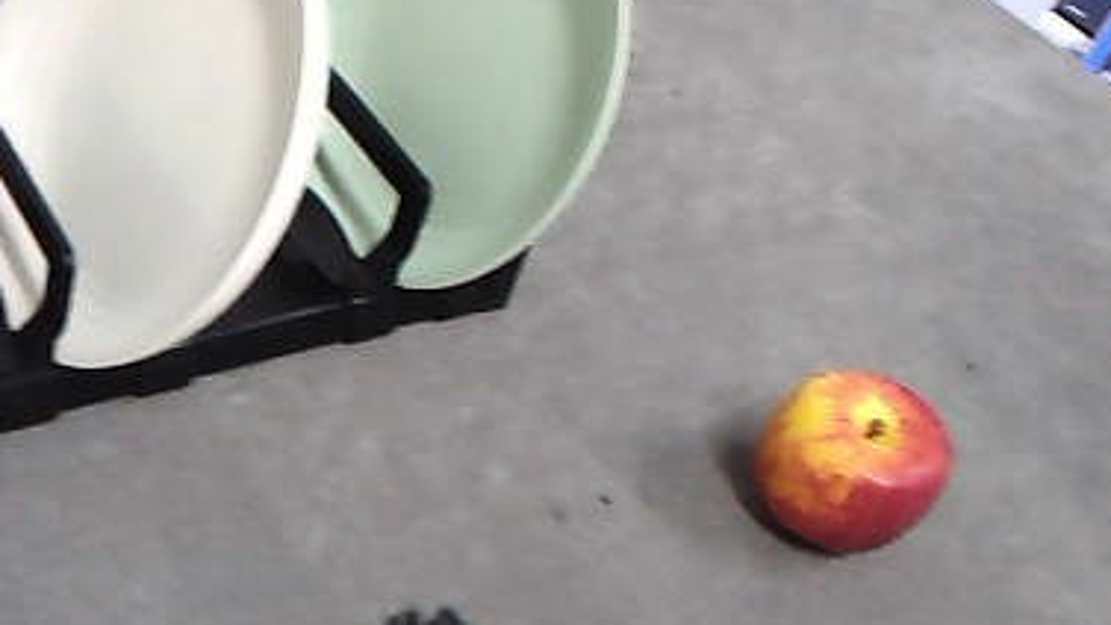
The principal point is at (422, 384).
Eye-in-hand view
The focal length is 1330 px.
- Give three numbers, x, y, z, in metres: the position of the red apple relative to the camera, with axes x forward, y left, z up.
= (0.526, -0.171, -0.030)
